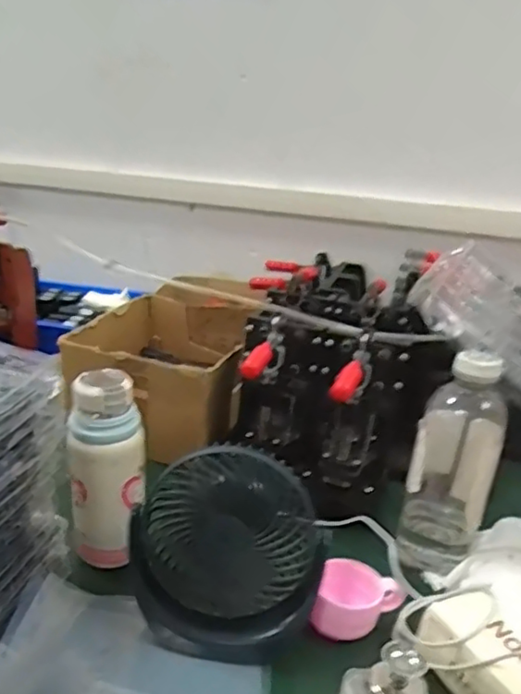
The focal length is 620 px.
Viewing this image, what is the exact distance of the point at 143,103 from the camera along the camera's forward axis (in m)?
1.300

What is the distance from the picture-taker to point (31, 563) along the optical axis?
52.0 cm

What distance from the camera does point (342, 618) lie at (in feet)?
1.781

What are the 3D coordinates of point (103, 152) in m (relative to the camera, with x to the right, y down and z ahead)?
(-0.366, -0.441, 1.480)

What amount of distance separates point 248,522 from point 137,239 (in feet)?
2.716

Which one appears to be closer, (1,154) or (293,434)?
(293,434)

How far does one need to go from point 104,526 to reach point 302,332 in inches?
12.71

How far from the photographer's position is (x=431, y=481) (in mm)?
645

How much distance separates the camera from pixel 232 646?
0.518m

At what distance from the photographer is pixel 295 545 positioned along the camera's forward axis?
502 mm

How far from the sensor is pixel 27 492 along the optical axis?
496 mm

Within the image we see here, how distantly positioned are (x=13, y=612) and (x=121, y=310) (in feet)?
1.731

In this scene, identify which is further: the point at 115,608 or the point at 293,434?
the point at 293,434

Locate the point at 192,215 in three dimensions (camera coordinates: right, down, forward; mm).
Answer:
(-131, -239, 1198)

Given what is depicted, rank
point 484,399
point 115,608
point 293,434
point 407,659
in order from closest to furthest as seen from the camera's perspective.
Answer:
point 407,659
point 115,608
point 484,399
point 293,434

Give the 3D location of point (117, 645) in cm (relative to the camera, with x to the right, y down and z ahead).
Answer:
(-12.6, 26.3, 51.3)

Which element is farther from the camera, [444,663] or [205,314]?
[205,314]

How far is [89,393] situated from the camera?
547 millimetres

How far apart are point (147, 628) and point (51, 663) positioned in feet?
0.314

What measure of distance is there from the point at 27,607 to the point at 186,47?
3.243 ft

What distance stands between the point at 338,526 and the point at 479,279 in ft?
1.170

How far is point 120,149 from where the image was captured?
4.887 feet

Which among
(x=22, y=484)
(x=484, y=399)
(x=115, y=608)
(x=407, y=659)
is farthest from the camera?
(x=484, y=399)
